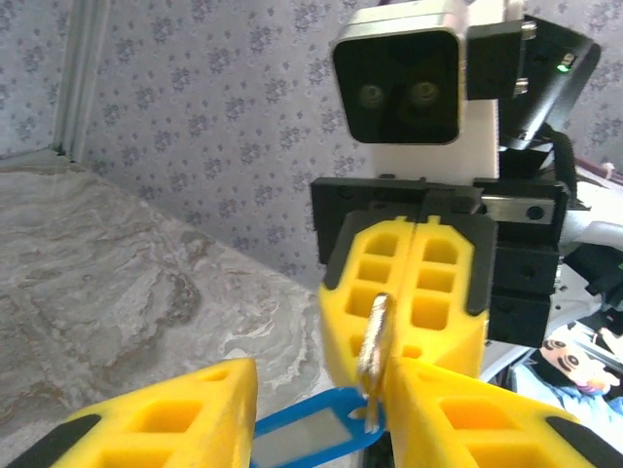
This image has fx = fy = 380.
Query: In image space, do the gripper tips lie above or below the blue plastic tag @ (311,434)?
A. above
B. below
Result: A. above
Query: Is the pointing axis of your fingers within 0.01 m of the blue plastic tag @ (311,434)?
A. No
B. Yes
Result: A. No
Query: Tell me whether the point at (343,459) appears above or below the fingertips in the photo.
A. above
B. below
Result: B. below
